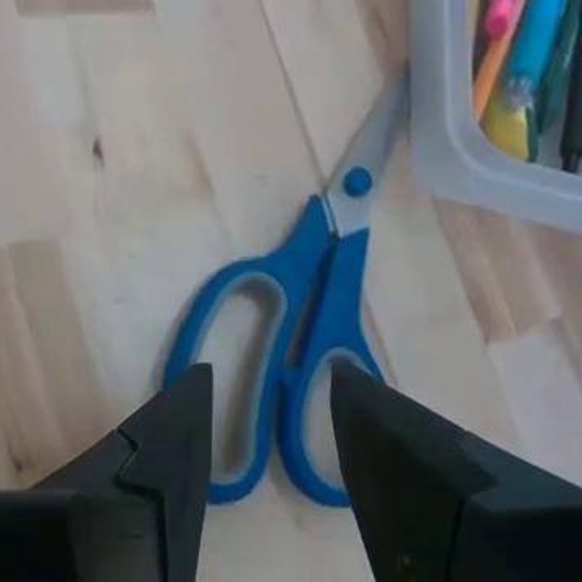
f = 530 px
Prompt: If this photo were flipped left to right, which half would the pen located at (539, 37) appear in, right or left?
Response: Left

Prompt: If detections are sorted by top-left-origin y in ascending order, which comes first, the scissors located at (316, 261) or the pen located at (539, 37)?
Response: The pen

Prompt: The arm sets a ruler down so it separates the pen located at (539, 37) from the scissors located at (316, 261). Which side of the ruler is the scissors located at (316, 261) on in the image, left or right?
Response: Left

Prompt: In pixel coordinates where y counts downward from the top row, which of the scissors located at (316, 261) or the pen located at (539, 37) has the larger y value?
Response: The scissors

